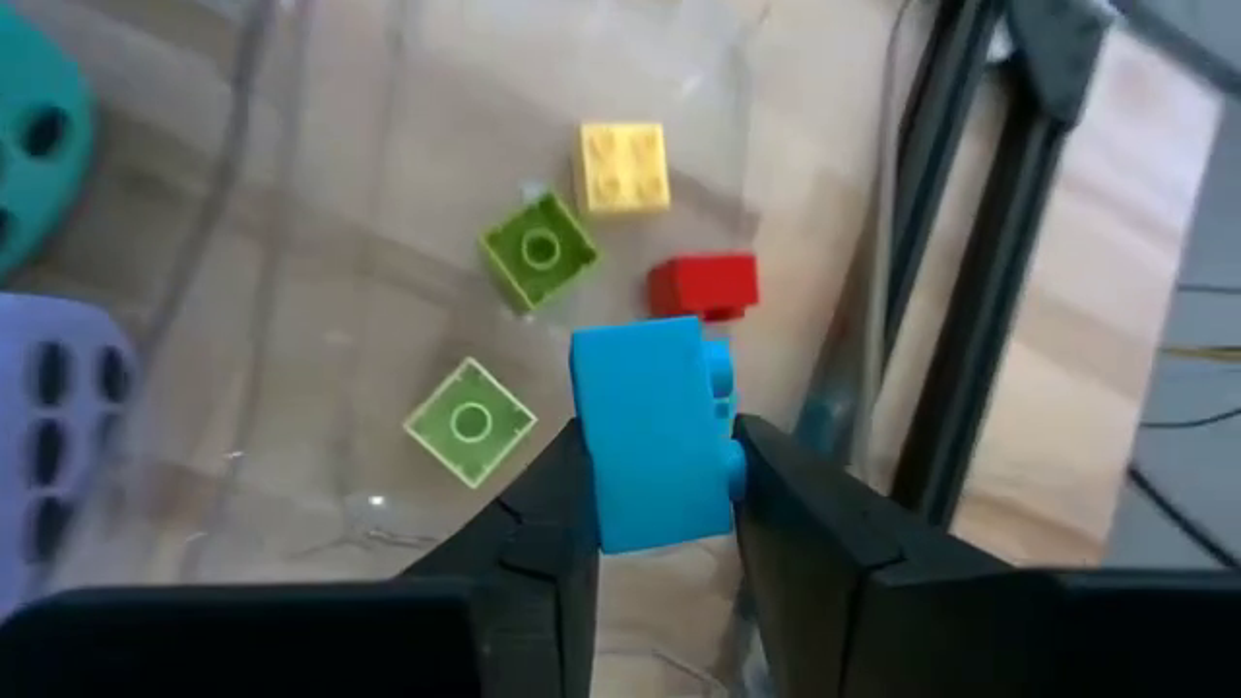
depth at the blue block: 91 millimetres
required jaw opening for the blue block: 22 millimetres
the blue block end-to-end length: 32 millimetres
